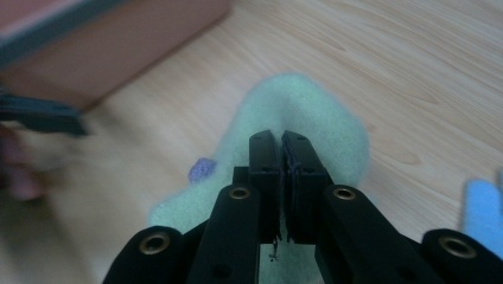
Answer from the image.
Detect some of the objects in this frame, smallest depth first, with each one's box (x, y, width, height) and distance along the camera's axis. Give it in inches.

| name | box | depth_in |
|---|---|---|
| blue cloth | [464, 180, 39, 79] | 6.9 |
| pink box | [0, 0, 230, 109] | 7.6 |

